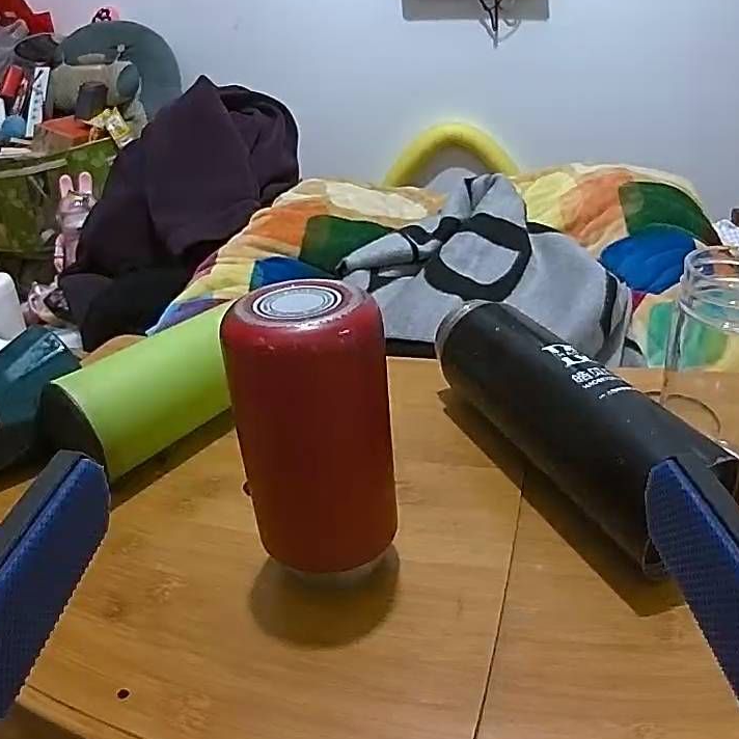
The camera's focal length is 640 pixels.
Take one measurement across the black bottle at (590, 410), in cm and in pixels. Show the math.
Physical size ≈ 6.0 cm
Edges: (536, 468), (622, 377)
Size in the image = sqrt((622 - 536)^2 + (468 - 377)^2) = 125 px
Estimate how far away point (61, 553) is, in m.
0.088
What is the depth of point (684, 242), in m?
0.860
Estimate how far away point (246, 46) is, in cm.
194.3
